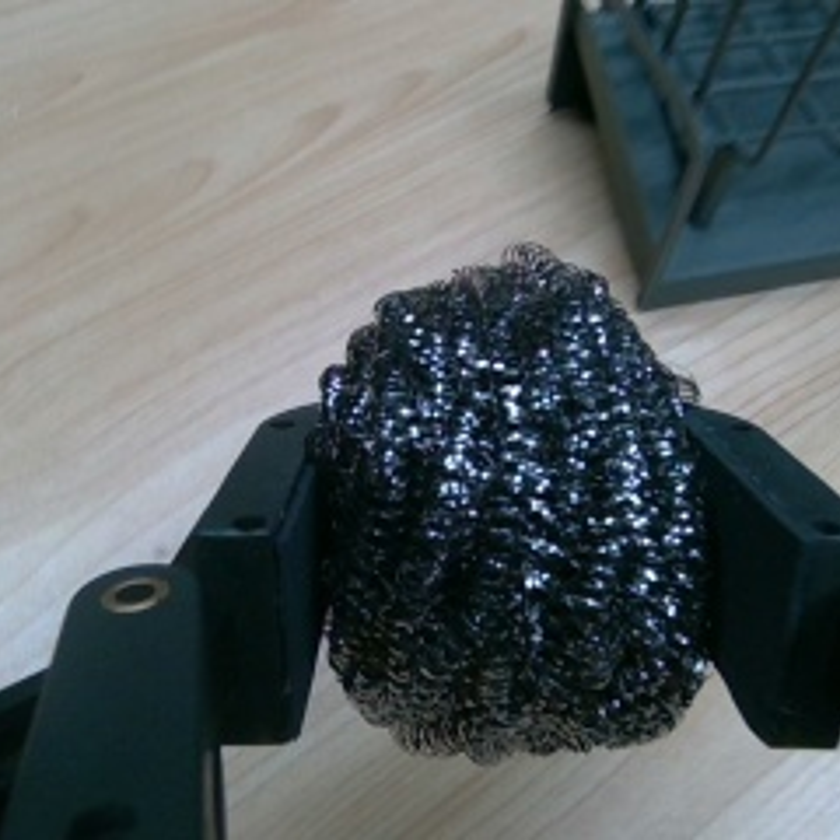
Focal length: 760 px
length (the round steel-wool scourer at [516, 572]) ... 2 inches
